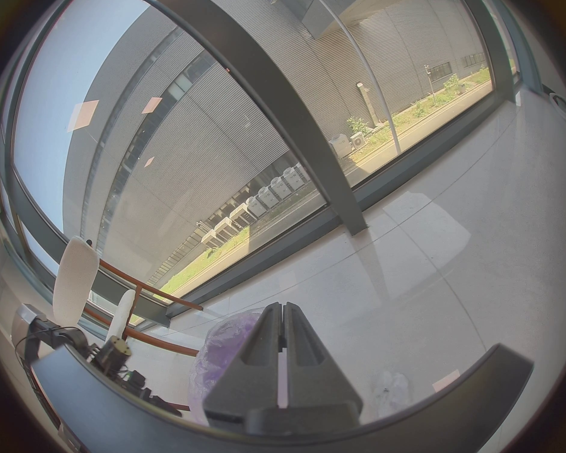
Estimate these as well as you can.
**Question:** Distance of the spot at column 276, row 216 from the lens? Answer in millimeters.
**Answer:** That's 645 millimeters.

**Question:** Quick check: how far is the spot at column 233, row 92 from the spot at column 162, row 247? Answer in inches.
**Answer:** Roughly 30.6 inches in a straight line.

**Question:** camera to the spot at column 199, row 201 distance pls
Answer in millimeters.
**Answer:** 568 millimeters.

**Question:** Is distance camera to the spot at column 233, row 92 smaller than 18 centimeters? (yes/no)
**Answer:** No.

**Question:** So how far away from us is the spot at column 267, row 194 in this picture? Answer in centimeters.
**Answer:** I'd estimate 58.3 centimeters.

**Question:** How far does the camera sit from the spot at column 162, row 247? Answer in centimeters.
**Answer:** That's 69.4 centimeters.

